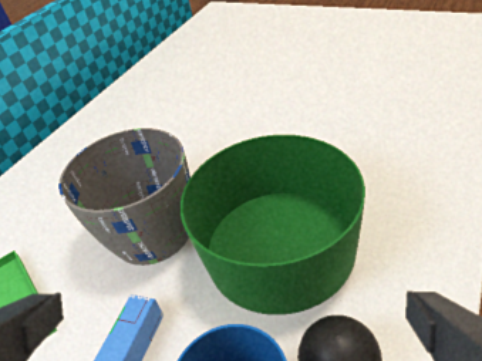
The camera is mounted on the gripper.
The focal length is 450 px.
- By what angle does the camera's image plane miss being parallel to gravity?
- 42 deg
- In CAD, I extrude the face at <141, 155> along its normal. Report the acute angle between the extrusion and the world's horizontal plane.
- 7 deg
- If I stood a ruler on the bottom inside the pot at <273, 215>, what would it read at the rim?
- 8.1 centimeters
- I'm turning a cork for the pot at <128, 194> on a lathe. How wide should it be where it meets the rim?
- 12.3 centimeters
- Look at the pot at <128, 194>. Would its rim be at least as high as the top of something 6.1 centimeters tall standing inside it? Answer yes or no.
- yes
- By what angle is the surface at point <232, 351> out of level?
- 88 deg
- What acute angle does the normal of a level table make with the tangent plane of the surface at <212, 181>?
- 5 deg
